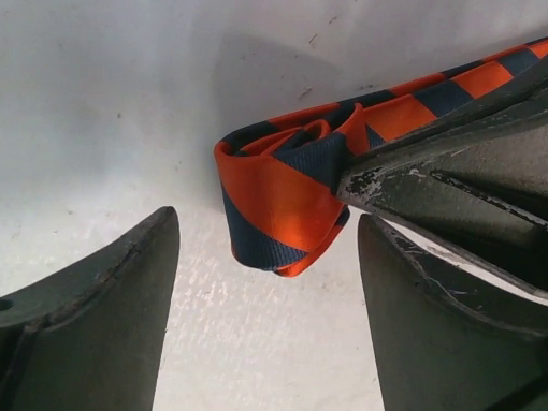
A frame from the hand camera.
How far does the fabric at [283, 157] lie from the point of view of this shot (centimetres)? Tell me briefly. From where the picture was taken, the fabric at [283, 157] is about 14.9 cm away.
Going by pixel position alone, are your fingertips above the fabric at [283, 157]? No.
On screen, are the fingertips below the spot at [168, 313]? No.
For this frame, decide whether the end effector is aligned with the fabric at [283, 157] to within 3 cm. yes
